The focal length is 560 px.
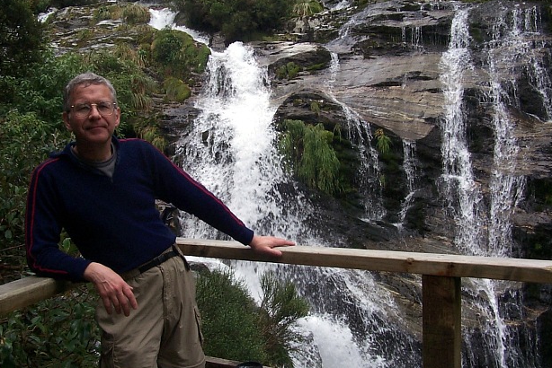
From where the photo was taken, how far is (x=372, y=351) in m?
7.22

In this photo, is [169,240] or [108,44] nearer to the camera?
[169,240]

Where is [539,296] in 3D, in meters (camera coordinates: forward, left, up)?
(7.65, -3.62, -1.55)

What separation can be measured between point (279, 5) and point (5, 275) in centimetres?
1373

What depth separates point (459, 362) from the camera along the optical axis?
201cm

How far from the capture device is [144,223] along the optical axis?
198cm

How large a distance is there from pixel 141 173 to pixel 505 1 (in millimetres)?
12679

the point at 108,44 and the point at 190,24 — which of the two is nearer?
the point at 108,44

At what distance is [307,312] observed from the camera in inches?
230

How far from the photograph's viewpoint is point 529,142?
911 centimetres

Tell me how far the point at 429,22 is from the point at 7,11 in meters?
9.58

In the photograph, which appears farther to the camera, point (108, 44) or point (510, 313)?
point (108, 44)

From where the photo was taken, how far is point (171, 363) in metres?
2.09

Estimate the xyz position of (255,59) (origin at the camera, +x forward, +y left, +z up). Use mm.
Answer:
(13156, 480, 2953)

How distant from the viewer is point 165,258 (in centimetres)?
203

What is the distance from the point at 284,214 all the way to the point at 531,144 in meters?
4.17

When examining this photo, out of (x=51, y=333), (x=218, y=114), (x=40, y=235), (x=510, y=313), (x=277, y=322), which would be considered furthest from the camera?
(x=218, y=114)

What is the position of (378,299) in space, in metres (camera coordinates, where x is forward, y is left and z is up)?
(7.79, -1.44, -1.62)

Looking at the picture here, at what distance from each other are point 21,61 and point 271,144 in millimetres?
5138

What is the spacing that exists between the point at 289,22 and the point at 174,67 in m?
4.06

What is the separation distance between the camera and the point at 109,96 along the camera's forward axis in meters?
1.96

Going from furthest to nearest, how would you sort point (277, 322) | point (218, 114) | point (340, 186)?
point (218, 114) > point (340, 186) > point (277, 322)

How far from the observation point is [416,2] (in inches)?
541
